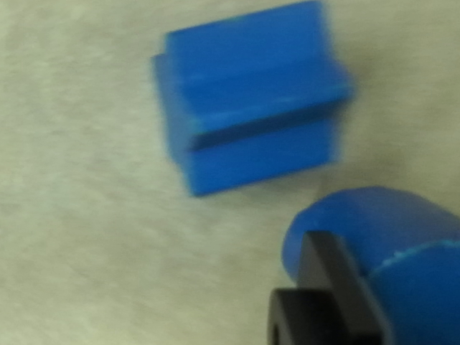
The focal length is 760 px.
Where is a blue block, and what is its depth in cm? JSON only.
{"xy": [255, 86], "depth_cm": 18.7}
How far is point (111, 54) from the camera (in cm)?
20.9
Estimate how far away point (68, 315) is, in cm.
23.2
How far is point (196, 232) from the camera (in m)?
0.231
